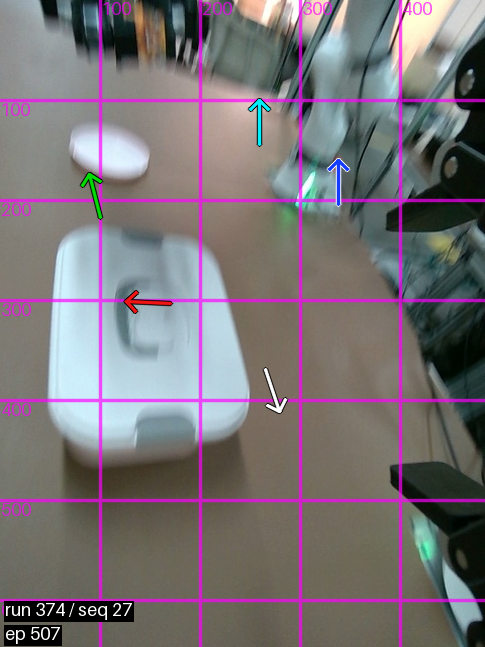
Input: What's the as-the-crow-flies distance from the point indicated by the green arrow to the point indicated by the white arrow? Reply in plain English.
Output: The point indicated by the white arrow lies at a distance from the point indicated by the green arrow of about 0.685 m.
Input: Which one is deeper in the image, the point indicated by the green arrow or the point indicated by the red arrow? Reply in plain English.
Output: Of the point indicated by the red arrow and the point indicated by the green arrow, the more distant from the viewpoint is the point indicated by the green arrow.
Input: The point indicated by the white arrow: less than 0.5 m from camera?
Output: No
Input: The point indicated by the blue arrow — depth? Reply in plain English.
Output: The picture puts the point indicated by the blue arrow at a depth of 1.130 m.
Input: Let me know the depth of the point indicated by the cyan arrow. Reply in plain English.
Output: From the viewpoint of this photo, the point indicated by the cyan arrow is 1.591 m away.
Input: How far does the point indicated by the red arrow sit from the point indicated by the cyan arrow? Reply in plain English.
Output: The distance from the point indicated by the cyan arrow to the point indicated by the red arrow is 1.390 m.
